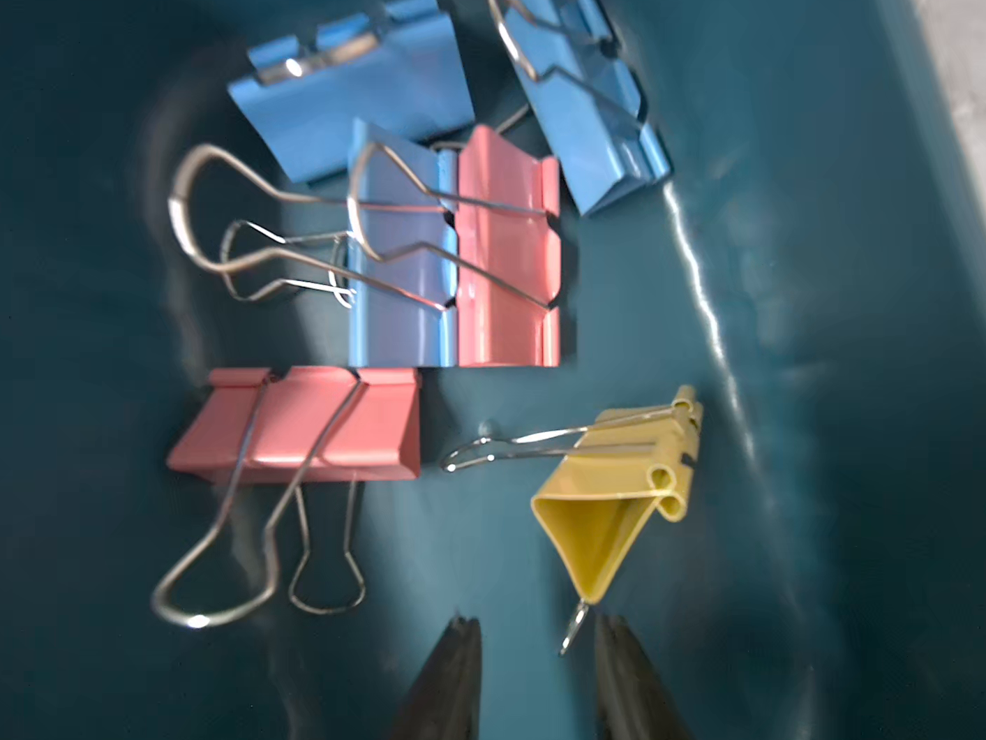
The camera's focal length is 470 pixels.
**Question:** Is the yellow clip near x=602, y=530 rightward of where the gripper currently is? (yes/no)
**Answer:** Yes.

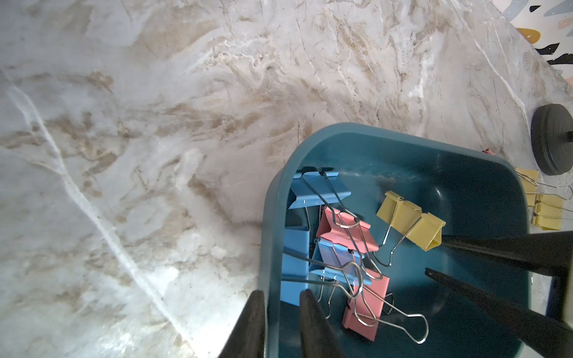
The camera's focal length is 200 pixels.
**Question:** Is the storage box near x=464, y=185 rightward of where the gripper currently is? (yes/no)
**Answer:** Yes.

